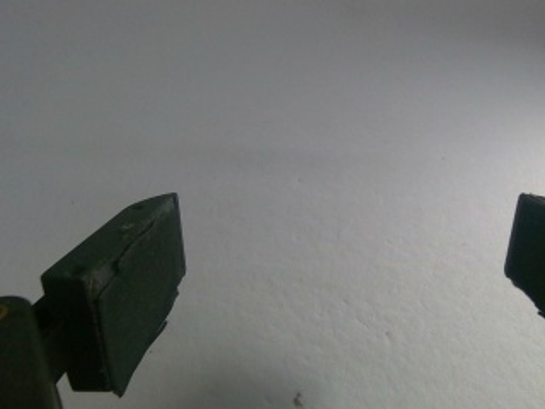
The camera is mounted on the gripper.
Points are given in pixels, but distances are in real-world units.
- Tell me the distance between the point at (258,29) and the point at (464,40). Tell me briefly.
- About 13.6 centimeters, straight-line.
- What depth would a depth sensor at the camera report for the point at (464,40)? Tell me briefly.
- Approximately 23.3 centimeters.
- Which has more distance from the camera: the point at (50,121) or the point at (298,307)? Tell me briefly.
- Farther: the point at (50,121)
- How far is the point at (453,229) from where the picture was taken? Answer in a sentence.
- The point at (453,229) sits about 15.1 centimeters away.
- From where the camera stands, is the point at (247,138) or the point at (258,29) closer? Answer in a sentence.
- The point at (247,138) is closer to the camera.
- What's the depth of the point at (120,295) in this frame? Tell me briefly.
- Looks like 6.5 centimeters.
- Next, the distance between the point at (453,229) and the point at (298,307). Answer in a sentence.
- I'd say 7.5 centimeters.
